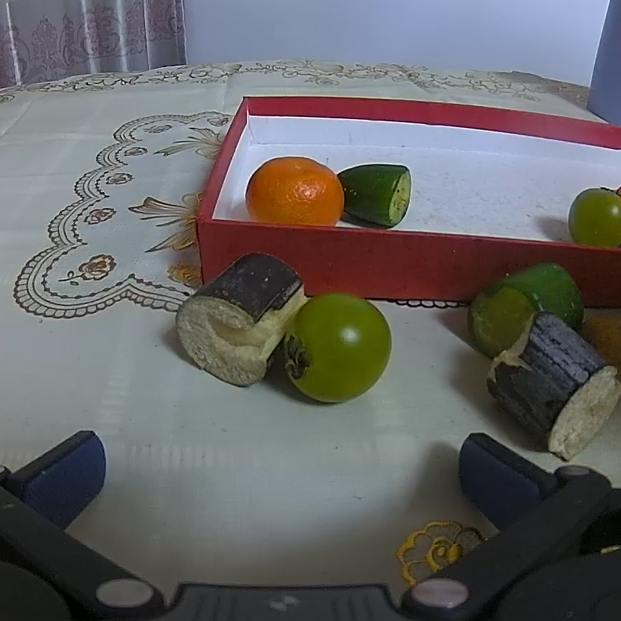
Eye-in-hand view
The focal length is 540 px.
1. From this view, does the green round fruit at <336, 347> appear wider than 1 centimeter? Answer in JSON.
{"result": true}
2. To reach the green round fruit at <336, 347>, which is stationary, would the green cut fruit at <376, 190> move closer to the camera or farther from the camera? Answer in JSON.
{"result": "closer"}
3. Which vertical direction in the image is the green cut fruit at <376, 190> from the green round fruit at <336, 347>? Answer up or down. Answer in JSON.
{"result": "up"}
